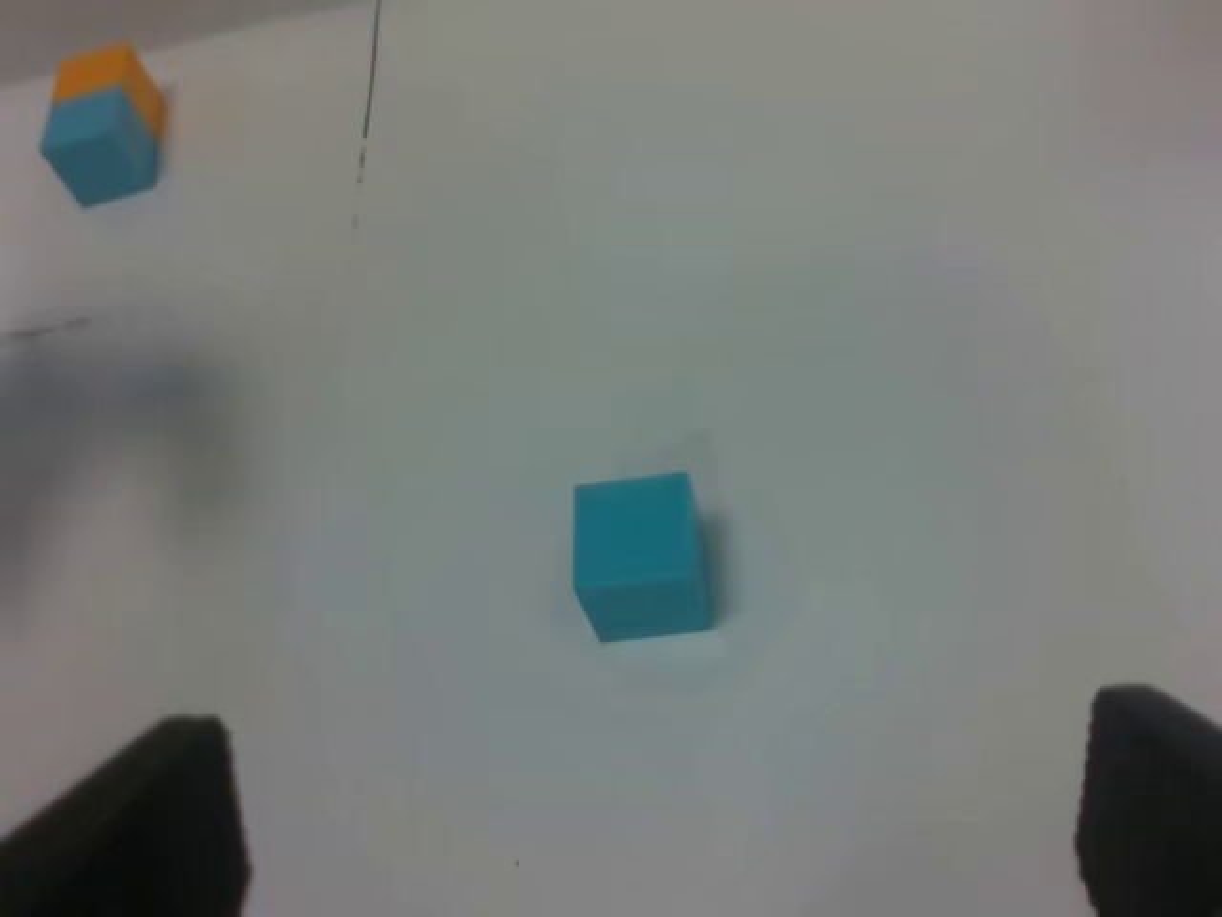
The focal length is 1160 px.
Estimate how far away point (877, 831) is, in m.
0.349
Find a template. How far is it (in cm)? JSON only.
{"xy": [100, 125], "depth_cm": 58.2}
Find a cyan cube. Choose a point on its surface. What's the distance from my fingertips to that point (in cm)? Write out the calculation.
Where the fingertips would meet: at (639, 749), depth ~ 12.0 cm
Cyan cube: at (642, 554), depth ~ 37.2 cm
Ahead = object depth - fingertip depth = 37.2 - 12.0 = 25.2 cm
Right of the fingertips ~ 0.6 cm
Down from the fingertips ~ 0.1 cm
Straight-line distance = sqrt(ahead**2 + right**2 + down**2) = sqrt(25.2**2 + 0.6**2 + 0.1**2) = 25.2 cm
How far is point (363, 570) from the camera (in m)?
0.439
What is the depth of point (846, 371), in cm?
45.1
